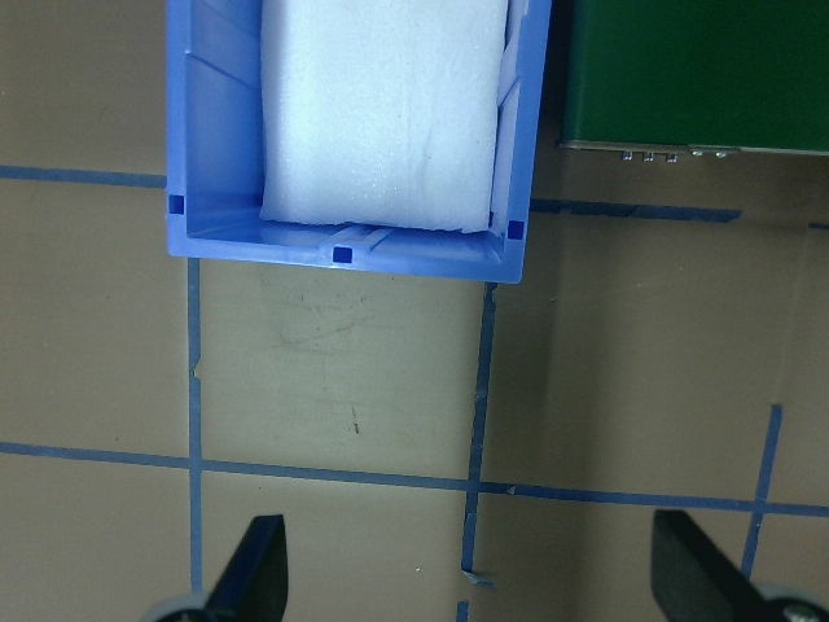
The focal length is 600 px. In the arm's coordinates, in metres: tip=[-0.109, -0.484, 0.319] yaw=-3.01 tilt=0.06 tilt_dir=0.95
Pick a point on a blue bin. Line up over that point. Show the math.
Blue bin: pixel (214, 96)
Going straight down, the gripper lands at: (452, 321)
Error right in the picture ≈ -0.141 m
Error up in the picture ≈ 0.156 m
Picture right, in the arm's axes = (cos(yaw), sin(yaw)) = (cos(-3.01), sin(-3.01)) = (-0.991, -0.131)
Picture up, in the arm's axes = (-sin(yaw), cos(yaw)) = (0.131, -0.991)
Move = error right × picture right + error up × picture up = -0.141 × (-0.991, -0.131) + 0.156 × (0.131, -0.991) = (0.160, -0.136) m
Target = tip + move = (-0.109, -0.484) + (0.160, -0.136) = (0.051, -0.620) m
Length of the move = √(0.160² + (-0.136)²) = 0.210 m
Lined up to begin with (within 0.02 m)? 0.210 ≥ 0.02, so no
